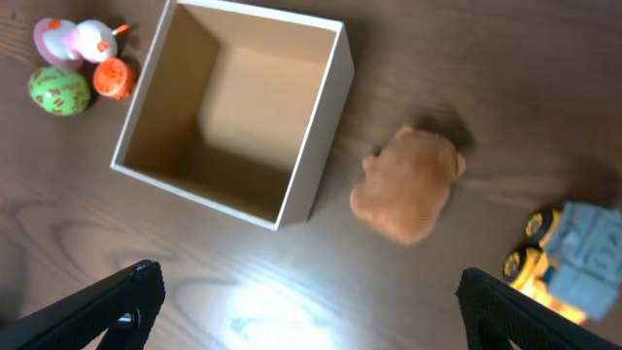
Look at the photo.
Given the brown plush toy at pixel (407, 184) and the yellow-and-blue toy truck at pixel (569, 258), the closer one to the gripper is the brown plush toy.
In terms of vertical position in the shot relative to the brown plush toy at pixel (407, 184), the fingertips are further down.
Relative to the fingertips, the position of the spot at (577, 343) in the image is lower.
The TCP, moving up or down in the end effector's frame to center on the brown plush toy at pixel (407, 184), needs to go 4.3 cm down.
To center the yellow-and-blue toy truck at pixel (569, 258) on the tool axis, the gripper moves 20.2 cm right and 9.0 cm down.
